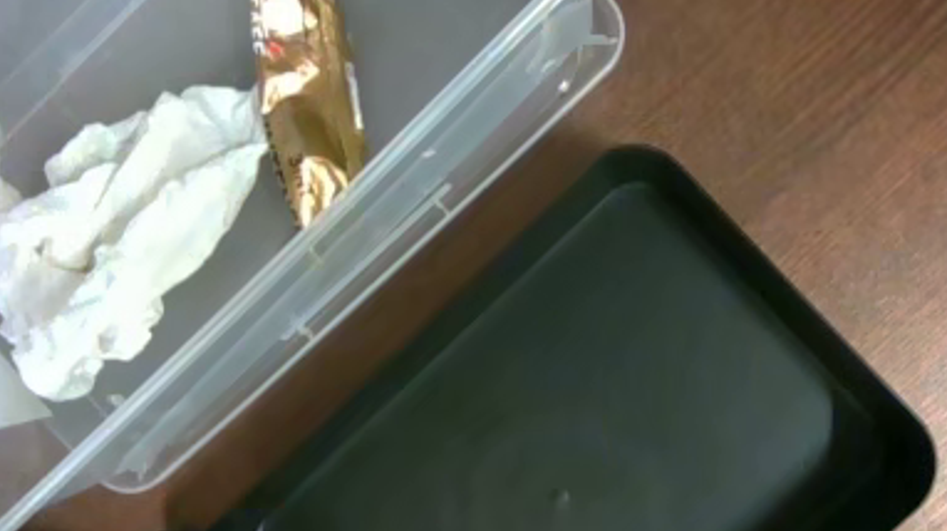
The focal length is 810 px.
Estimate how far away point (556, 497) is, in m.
0.362
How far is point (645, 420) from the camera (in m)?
0.360
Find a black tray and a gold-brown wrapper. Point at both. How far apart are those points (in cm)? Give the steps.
Black tray: at (628, 457), depth ~ 36.0 cm
Gold-brown wrapper: at (313, 120), depth ~ 33.6 cm
Gap across the image ~ 19.8 cm
Depth gap = 36.0 - 33.6 = 2.4 cm
Distance = sqrt(gap across the image**2 + depth gap**2) = sqrt(19.8**2 + 2.4**2) = 19.9 cm
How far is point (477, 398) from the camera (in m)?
0.366
